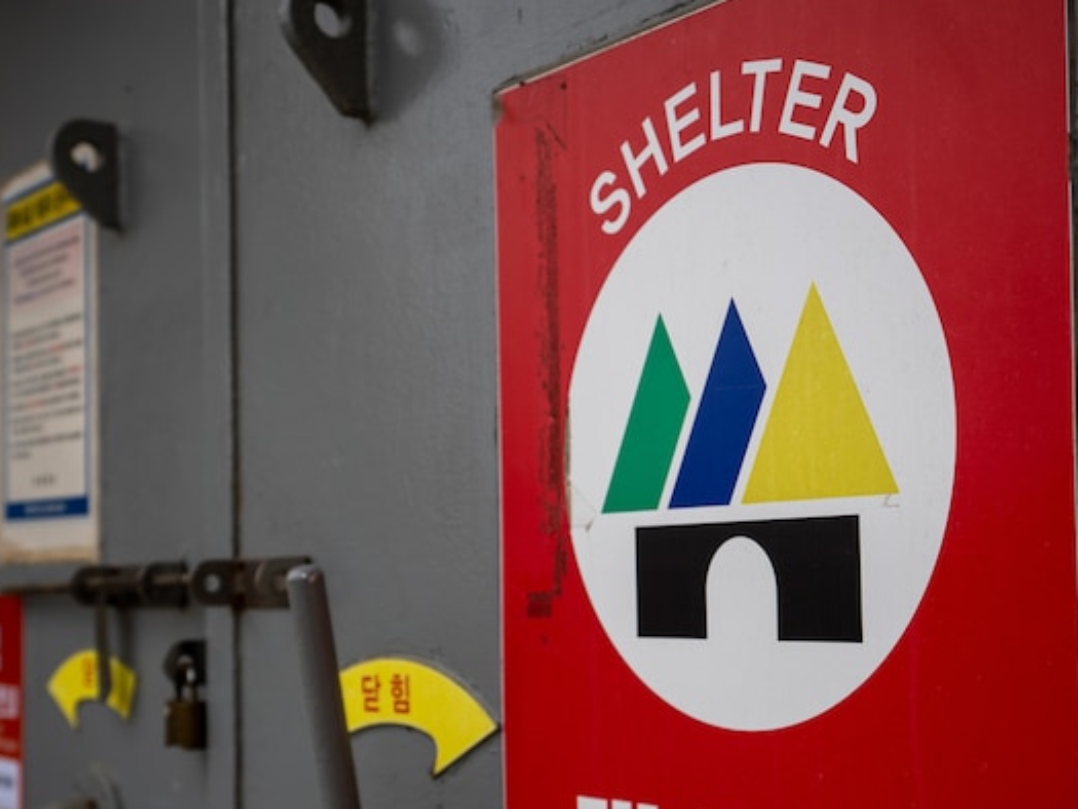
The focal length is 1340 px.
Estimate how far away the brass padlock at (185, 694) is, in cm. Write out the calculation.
Opposite edges: (186, 640), (185, 750)
Actual size ≈ 8.6 cm
Size in pixels = √((186 − 185)² + (750 − 640)²) = 110 px
Distance from the camera = focal length × actual size ÷ size in pixels = 1340 × 8.6 ÷ 110 = 104.8 cm
